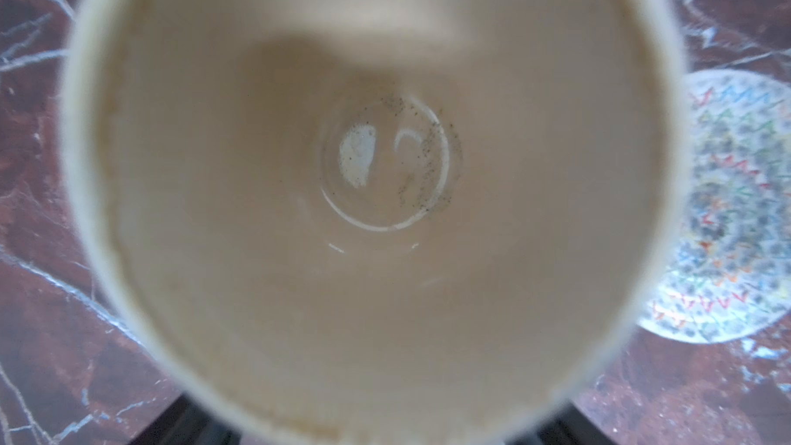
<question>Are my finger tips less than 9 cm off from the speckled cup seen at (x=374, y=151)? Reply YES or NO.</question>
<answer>YES.</answer>
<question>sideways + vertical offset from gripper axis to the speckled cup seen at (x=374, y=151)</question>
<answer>Right: 0.2 cm; up: 4.7 cm.</answer>
